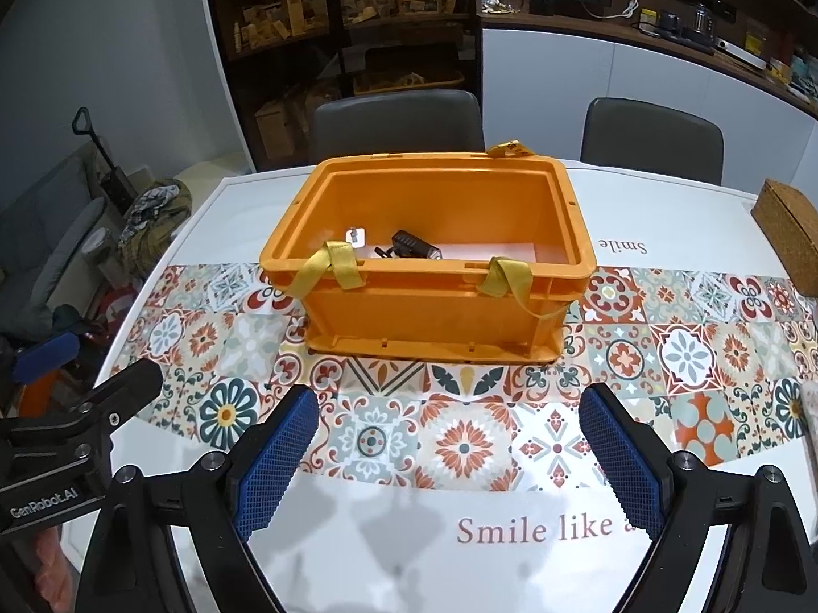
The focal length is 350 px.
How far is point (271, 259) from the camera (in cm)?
28.8
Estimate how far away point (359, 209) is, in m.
0.44
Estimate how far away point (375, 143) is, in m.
0.69
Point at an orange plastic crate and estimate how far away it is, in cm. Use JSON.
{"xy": [432, 316], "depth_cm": 33.2}
